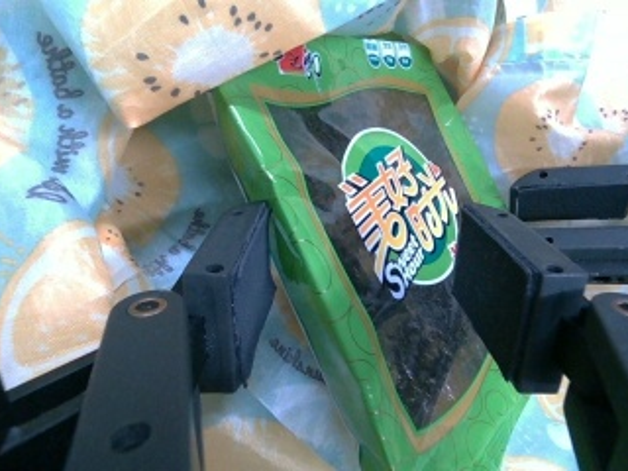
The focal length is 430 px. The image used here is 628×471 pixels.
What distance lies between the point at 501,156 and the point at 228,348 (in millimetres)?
127

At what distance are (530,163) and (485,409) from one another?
0.292 feet

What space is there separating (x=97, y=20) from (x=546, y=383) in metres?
0.120

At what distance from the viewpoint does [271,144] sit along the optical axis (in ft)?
0.361

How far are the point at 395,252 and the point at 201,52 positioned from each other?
0.071 metres

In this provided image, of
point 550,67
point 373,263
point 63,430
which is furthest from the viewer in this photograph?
point 550,67

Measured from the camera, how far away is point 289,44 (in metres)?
0.113

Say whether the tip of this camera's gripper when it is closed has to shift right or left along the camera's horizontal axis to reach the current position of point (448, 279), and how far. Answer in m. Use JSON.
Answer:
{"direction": "right", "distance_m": 0.021}

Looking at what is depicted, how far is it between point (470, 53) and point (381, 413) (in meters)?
0.123

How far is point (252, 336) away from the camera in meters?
0.084

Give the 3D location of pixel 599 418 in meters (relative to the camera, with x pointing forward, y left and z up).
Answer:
(0.063, -0.044, -0.028)

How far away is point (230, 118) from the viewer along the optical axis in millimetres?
109

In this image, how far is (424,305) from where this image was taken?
4.59 inches

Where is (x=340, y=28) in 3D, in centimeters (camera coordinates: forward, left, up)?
(13.1, -0.8, 6.4)

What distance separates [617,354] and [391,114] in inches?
3.86

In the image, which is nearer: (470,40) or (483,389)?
(483,389)

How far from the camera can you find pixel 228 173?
0.138 metres

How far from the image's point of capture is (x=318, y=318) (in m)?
0.100

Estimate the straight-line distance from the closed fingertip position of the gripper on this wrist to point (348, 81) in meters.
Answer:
0.053

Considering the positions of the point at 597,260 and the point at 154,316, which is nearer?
the point at 154,316

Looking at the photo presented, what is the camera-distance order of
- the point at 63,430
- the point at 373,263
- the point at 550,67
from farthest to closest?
the point at 550,67
the point at 373,263
the point at 63,430

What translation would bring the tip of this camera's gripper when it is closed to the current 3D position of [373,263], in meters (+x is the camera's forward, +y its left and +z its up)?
(0.001, 0.000, -0.005)

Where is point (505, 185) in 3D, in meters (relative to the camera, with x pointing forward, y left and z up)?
(0.158, -0.073, 0.019)

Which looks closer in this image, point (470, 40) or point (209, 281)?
point (209, 281)

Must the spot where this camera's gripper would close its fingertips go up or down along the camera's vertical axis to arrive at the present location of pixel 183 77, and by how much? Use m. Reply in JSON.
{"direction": "up", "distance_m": 0.041}

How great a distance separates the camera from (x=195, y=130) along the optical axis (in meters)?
0.134

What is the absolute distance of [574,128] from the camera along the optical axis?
146 mm
